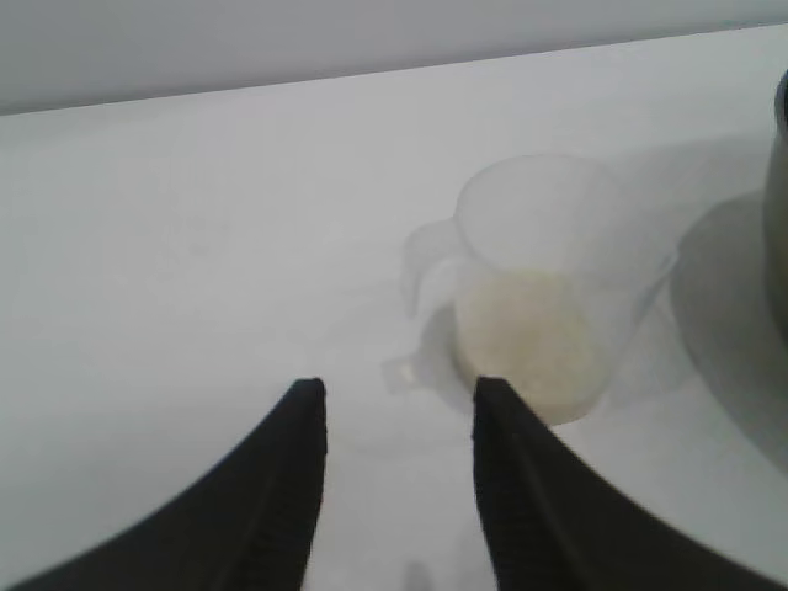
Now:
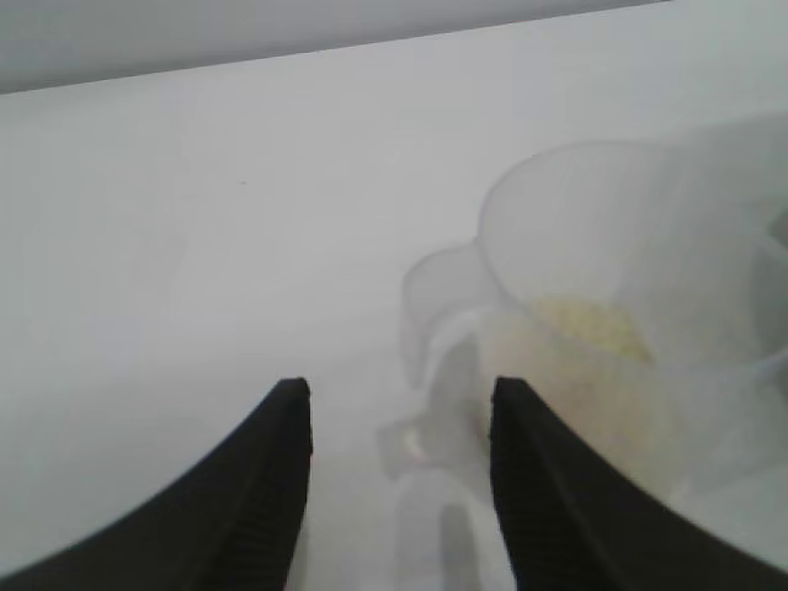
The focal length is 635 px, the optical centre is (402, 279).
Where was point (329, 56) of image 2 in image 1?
[340, 82]
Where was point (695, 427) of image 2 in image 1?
[617, 364]
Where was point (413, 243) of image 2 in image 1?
[409, 232]
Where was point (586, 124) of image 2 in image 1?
[551, 143]
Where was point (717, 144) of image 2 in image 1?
[655, 161]
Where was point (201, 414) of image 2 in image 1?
[250, 350]
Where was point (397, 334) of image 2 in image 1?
[397, 298]
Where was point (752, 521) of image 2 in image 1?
[653, 425]
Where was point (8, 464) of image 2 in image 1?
[108, 382]
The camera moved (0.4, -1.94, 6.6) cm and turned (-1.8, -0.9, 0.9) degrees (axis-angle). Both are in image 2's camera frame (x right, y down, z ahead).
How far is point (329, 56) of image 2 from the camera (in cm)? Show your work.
In image 1: (340, 82)
Lens distortion: small
Corrected for the turn = (340, 82) rotated by (1.8, 0.9, -0.9) degrees = (346, 61)
Shift in x = 346 - 329 = 17 px
Pixels from centre = 346 - 402 = -56 px
Depth = (focal length × move right - pixels from centre × move ahead) / shift = (635 × 0.4 - (-56) × 6.6) / 17 = (254 - (-369.6)) / 17 = 623.6 / 17 = 36.7 cm
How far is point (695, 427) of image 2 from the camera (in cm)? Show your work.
In image 1: (617, 364)
Lens distortion: small
Corrected for the turn = (617, 364) rotated by (1.8, 0.9, -0.9) degrees = (629, 341)
Shift in y = 341 - 427 = -86 px
Pixels from centre = 341 - 279 = 62 px
Depth = (focal length × move down - pixels from centre × move ahead) / shift = (635 × (-1.94) - 62 × 6.6) / (-86) = (-1231.9 - 409.2) / (-86) = -1641.1 / (-86) = 19.1 cm
